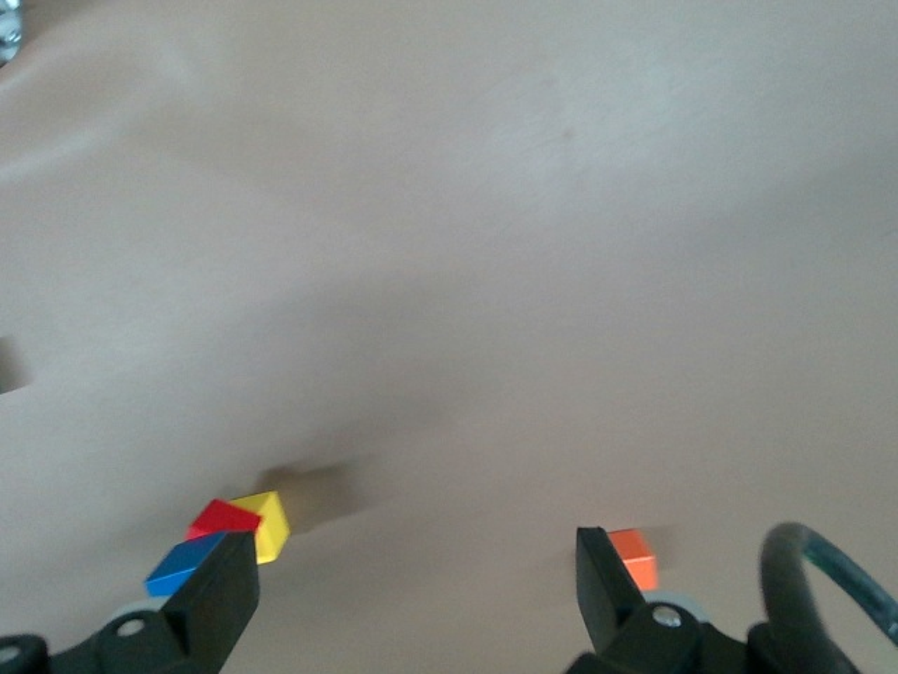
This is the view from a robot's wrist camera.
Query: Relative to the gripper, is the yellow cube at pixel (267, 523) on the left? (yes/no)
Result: yes
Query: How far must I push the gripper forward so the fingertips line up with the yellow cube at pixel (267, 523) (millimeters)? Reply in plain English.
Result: About 337 mm along the axis.
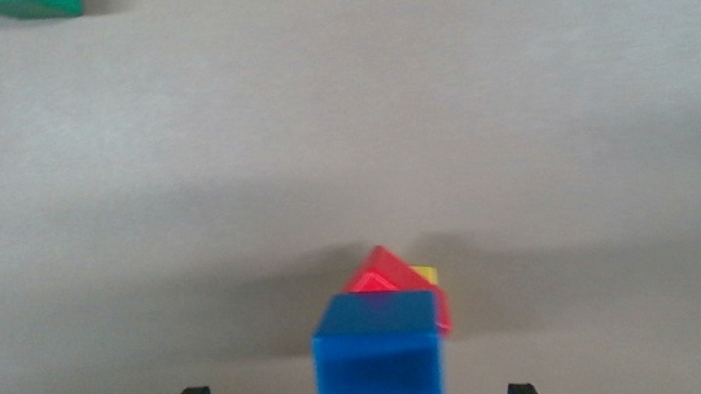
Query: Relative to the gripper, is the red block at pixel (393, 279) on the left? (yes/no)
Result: no
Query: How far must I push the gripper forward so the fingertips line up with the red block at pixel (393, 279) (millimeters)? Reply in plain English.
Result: About 81 mm along the axis.
